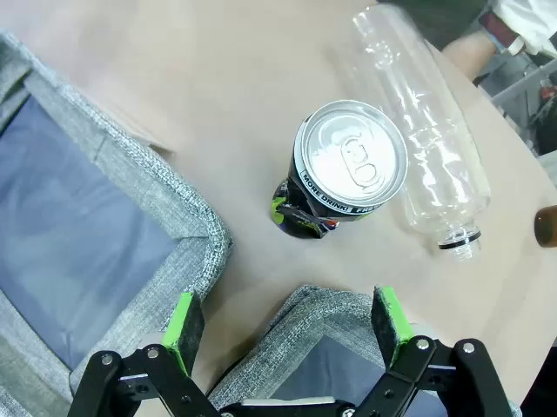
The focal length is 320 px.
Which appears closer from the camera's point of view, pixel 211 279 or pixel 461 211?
pixel 211 279

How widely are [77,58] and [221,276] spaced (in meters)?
0.268

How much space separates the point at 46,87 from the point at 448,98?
1.121 feet

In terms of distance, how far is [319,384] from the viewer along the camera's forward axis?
0.240 meters

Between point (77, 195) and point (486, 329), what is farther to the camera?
point (486, 329)

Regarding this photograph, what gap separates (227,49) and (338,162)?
0.682ft

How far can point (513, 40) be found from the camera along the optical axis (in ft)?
0.922

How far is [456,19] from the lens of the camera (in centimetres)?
31.2

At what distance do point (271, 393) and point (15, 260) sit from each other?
258mm

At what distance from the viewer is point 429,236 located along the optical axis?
11.07 inches

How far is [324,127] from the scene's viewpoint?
0.467 feet

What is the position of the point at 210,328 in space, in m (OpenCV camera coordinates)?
(-0.056, 0.093, 0.242)

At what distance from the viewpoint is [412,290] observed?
0.272 m

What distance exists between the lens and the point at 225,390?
6.52 inches

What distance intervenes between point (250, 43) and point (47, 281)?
0.960ft

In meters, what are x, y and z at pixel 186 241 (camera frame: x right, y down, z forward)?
(-0.070, 0.020, 0.232)

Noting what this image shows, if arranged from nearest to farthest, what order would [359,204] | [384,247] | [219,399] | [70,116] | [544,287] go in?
[359,204] → [219,399] → [70,116] → [384,247] → [544,287]

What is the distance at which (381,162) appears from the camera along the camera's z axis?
0.144 meters

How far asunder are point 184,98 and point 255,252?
0.152 meters

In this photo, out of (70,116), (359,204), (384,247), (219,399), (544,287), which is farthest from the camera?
(544,287)

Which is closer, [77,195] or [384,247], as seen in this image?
[77,195]

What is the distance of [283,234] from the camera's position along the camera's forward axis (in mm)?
261

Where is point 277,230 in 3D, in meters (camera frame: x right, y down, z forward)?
(-0.002, 0.013, 0.261)
